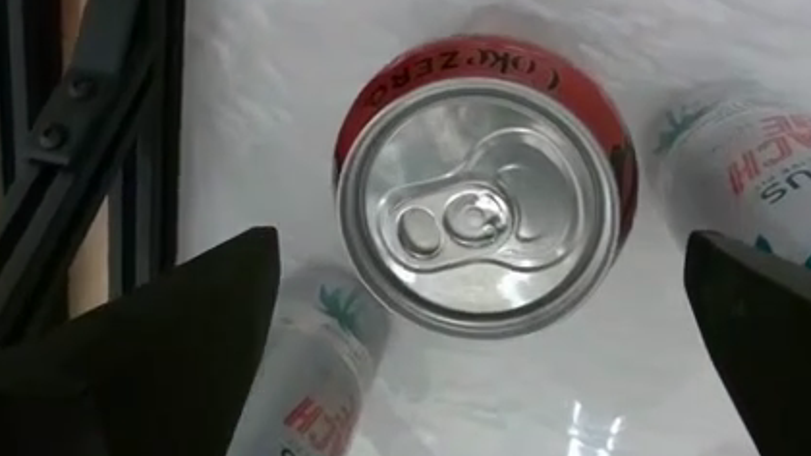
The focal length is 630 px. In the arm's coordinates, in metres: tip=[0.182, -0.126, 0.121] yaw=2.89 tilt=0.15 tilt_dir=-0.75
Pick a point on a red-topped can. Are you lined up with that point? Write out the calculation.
Red-topped can: pixel (485, 182)
Spot straight below the gripper: (484, 233)
Gap right in the picture ≈ -0.001 m
Gap up in the picture ≈ 0.010 m
Picture right, in the arm's axes = (cos(yaw), sin(yaw)) = (cos(2.89), sin(2.89)) = (-0.969, 0.249)
Picture up, in the arm's axes = (-sin(yaw), cos(yaw)) = (-0.249, -0.969)
Move = gap right × picture right + gap up × picture up = -0.001 × (-0.969, 0.249) + 0.010 × (-0.249, -0.969) = (-0.002, -0.010) m
Goal = tip + move = (0.182, -0.126) + (-0.002, -0.010) = (0.180, -0.136) m
Length of the move = √((-0.002)² + (-0.010)²) = 0.010 m
Lined up (within 0.02 m)? 0.010 < 0.02, so yes
